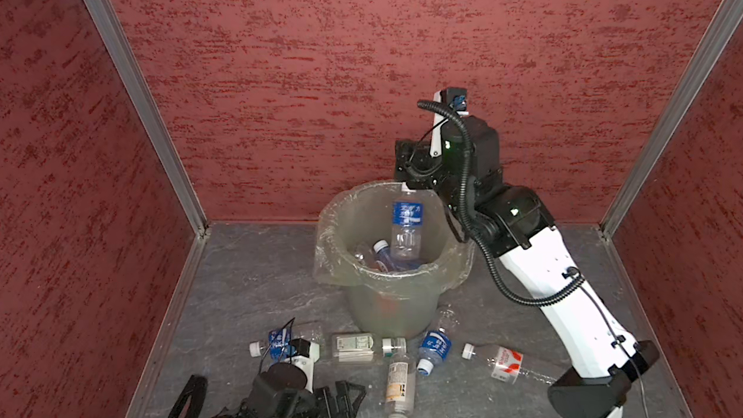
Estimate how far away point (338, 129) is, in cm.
101.9
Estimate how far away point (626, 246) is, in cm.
120.3
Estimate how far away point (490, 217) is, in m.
0.51
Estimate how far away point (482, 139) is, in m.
0.49
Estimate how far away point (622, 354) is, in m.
0.49
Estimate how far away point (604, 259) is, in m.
1.18
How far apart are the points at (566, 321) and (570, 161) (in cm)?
72.4
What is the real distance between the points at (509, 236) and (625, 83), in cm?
69.1
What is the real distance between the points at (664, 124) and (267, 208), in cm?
103.3
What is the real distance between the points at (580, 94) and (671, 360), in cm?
66.1
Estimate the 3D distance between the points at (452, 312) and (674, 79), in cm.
70.3
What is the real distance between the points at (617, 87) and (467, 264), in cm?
53.9
